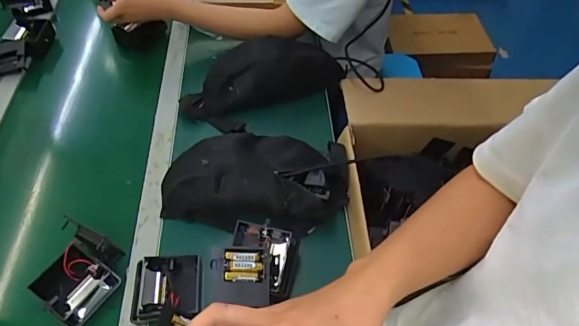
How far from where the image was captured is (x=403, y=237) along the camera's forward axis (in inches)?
14.27

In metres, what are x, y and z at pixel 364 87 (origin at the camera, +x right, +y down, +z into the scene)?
(0.143, -0.146, 0.822)

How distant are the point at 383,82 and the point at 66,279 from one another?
66.6 cm

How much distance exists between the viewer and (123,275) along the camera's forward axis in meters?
0.608

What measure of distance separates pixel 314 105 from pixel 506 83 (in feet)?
1.237

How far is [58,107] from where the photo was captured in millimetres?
944

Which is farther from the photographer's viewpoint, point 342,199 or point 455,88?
point 455,88

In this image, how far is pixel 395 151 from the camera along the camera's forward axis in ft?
2.568

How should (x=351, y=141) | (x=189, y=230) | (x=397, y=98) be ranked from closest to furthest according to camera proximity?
(x=189, y=230) < (x=351, y=141) < (x=397, y=98)

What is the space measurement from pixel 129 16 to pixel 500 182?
78.7cm

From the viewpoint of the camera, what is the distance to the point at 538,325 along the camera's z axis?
26.2 cm

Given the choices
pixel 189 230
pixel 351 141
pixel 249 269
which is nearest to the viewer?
pixel 249 269

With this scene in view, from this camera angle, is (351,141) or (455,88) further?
(455,88)

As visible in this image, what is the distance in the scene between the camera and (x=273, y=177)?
625 millimetres

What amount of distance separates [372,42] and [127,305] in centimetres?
80.8

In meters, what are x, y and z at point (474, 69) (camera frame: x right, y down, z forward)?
(0.727, -0.367, 1.710)

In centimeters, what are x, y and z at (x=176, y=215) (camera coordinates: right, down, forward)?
(-18.3, 8.4, 65.3)

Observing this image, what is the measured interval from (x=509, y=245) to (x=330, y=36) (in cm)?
62.7

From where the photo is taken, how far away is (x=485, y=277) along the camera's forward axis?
34.3 centimetres

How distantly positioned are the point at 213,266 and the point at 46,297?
9.64 inches

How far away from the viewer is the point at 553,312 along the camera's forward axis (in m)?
0.254

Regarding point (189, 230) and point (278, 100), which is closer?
point (189, 230)

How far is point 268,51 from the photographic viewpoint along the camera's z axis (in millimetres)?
819
